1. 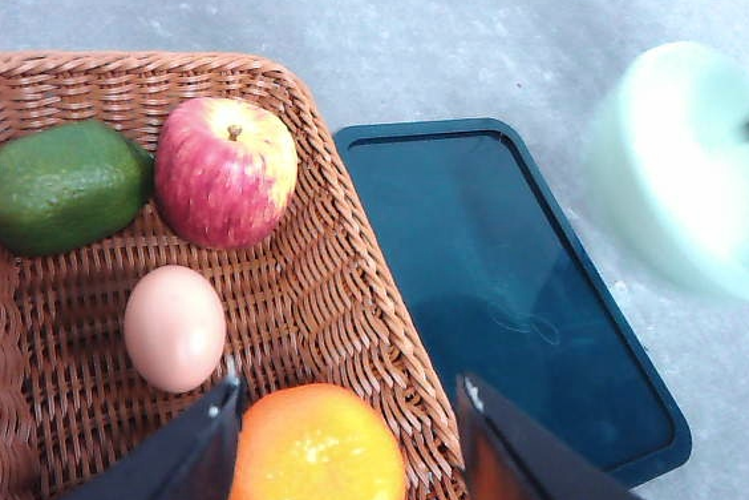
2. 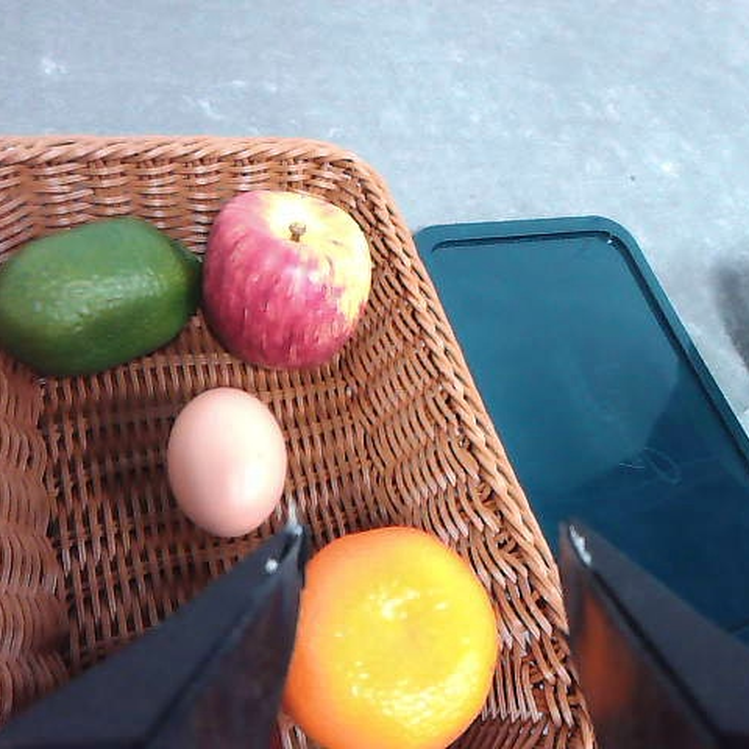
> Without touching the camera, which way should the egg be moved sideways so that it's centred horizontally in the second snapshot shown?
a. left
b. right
b
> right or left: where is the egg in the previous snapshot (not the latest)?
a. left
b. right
a
